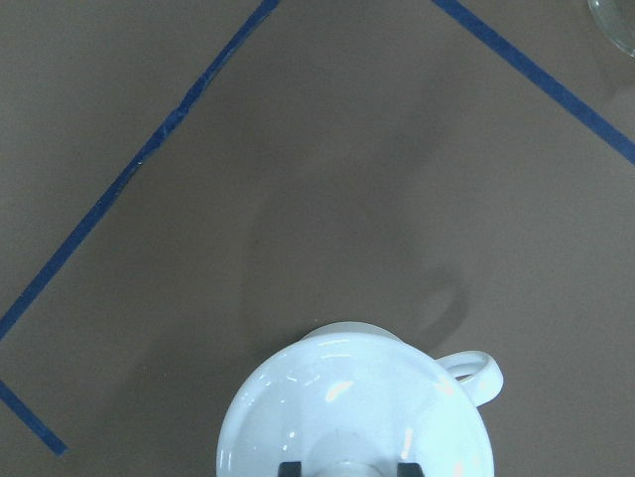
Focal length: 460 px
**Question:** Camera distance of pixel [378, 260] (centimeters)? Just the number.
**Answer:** 29.6

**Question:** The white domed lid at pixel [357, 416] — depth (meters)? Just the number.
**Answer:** 0.178

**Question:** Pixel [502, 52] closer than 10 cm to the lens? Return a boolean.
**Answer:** false

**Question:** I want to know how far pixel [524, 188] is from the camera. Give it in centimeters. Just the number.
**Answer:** 28.5

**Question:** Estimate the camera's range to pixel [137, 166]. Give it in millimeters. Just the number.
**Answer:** 312

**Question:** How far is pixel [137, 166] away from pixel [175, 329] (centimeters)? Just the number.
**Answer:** 11.3

